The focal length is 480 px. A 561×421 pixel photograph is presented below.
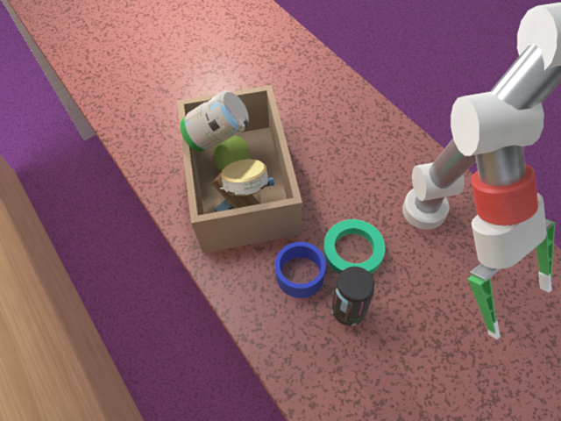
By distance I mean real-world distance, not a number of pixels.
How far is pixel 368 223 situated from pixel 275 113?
28.8 cm

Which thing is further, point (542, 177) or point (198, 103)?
point (542, 177)

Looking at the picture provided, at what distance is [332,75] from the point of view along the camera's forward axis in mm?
1197

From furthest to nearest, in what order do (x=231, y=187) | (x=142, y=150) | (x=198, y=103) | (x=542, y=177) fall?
1. (x=542, y=177)
2. (x=142, y=150)
3. (x=198, y=103)
4. (x=231, y=187)

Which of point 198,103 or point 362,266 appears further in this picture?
point 198,103

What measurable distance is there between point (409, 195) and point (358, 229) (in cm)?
12.7

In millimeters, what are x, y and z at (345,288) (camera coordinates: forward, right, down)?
(768, 104, 125)

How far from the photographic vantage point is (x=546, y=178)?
1.939m

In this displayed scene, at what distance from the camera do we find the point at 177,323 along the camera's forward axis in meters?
1.676

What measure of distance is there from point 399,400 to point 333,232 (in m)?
0.319

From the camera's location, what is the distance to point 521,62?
50.0 cm

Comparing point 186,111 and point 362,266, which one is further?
point 186,111

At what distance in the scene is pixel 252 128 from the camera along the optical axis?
1.104 metres

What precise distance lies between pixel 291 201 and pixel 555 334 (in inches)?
20.42

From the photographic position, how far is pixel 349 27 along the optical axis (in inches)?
96.58

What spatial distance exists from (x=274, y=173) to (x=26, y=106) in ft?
5.621

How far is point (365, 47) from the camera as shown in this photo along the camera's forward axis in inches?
93.37

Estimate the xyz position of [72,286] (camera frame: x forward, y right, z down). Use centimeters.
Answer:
(172.4, -74.2, 27.0)

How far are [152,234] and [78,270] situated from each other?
29.7 centimetres

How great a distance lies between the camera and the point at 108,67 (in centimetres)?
123.9

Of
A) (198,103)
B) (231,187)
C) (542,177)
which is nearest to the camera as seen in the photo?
(231,187)

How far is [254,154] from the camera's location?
107.3cm

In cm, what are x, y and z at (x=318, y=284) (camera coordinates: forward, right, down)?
(87.7, 6.9, 13.4)
